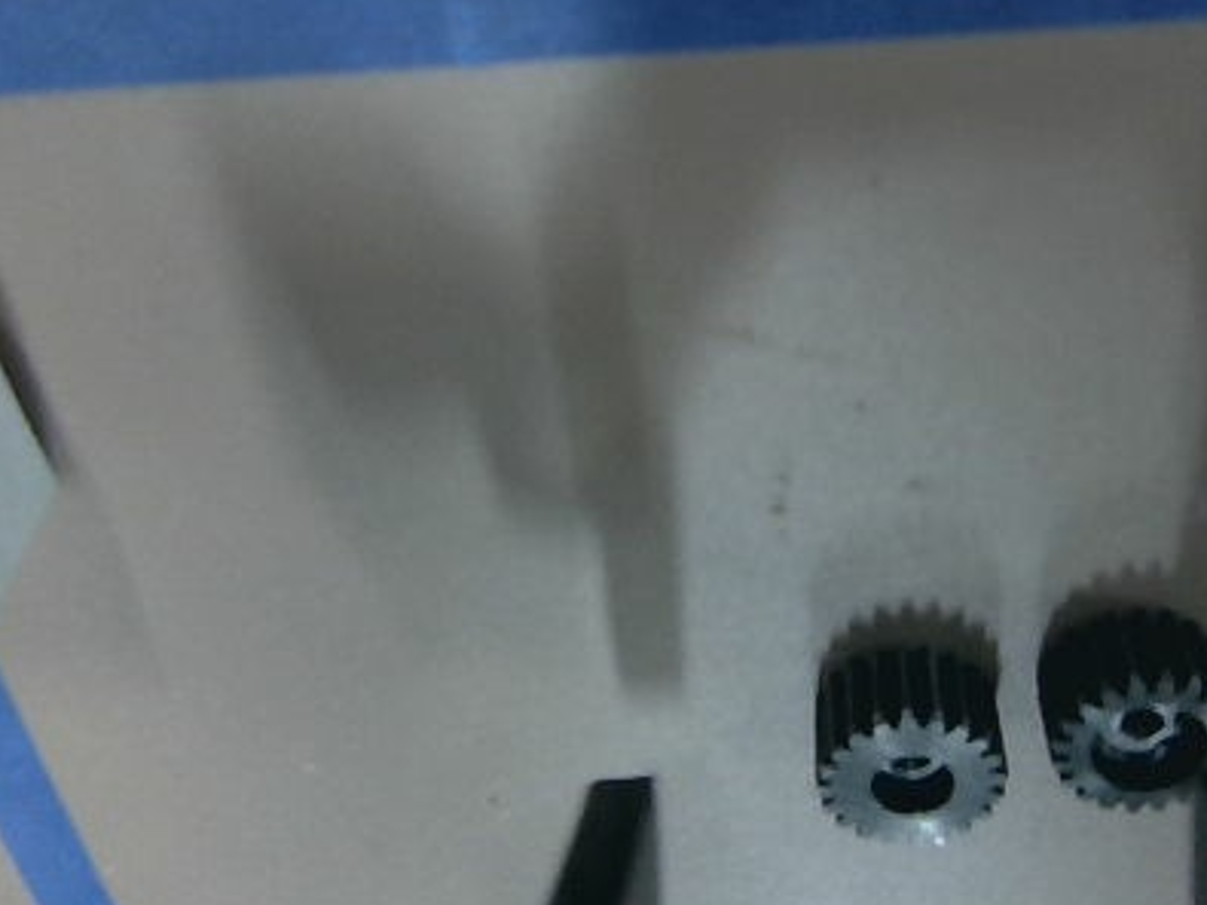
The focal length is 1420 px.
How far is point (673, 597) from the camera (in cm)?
15.7
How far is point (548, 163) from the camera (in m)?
0.130
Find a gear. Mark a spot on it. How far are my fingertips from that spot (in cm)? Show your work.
Where the fingertips would meet: pixel (921, 847), depth ≈ 16.0 cm
Gear: pixel (1141, 707), depth ≈ 15.8 cm
Forward = object depth - fingertip depth = 15.8 - 16.0 = -0.2 cm
Right of the fingertips ≈ 2.4 cm
Down from the fingertips ≈ -1.6 cm
Total distance = sqrt(forward^2 + right^2 + down^2) = sqrt((-0.2)^2 + 2.4^2 + (-1.6)^2) = 2.9 cm
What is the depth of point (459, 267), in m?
0.135
